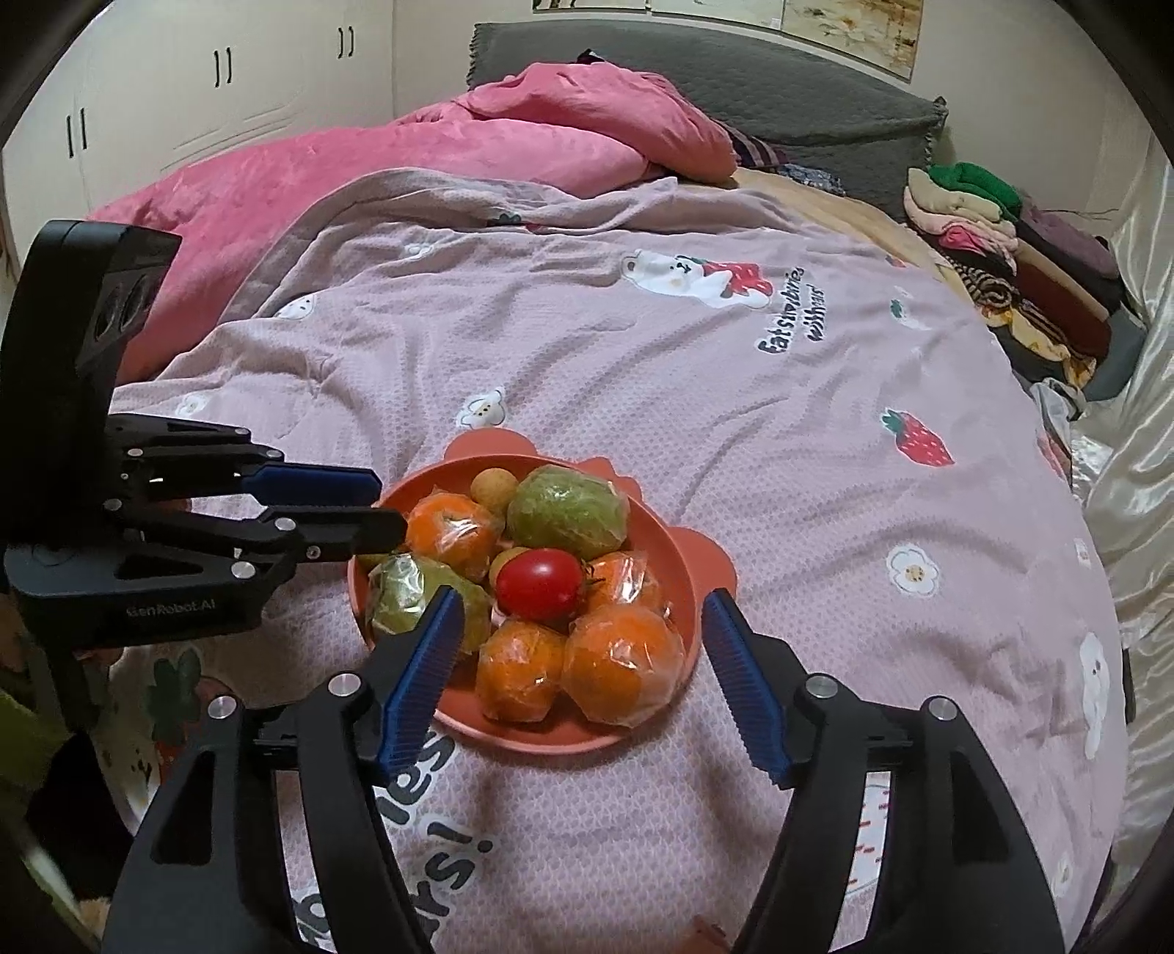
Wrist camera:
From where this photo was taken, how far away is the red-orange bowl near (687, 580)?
The red-orange bowl near (687, 580) sits about 18.5 centimeters away.
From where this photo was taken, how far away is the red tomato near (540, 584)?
The red tomato near (540, 584) sits about 15.9 centimeters away.
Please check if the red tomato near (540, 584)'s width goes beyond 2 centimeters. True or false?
True
